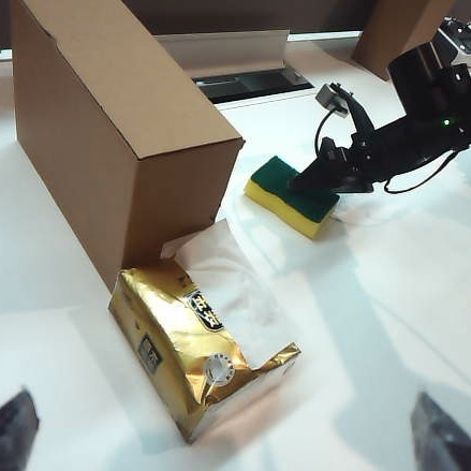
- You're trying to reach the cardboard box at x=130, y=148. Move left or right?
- left
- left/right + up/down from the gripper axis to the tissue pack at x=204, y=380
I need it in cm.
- left by 4 cm, then down by 20 cm
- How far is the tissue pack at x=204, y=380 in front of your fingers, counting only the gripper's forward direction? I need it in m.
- around 0.19 m
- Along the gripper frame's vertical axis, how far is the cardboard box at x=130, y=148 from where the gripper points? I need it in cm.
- down by 4 cm
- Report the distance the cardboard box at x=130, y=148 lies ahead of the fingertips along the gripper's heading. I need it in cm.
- around 24 cm
